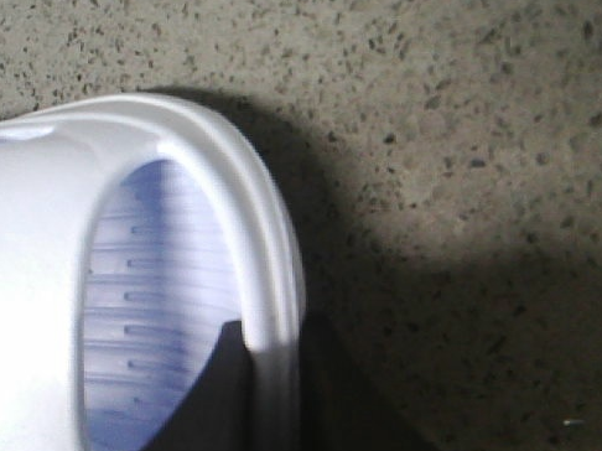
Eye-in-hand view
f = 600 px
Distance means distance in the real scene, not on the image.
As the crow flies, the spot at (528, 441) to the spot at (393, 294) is 38 mm.
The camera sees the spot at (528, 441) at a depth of 122 mm.
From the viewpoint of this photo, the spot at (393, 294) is 134 mm away.
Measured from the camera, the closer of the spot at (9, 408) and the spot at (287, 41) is the spot at (9, 408).
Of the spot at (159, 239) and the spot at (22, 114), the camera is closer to the spot at (159, 239).
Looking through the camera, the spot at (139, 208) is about 145 mm away.
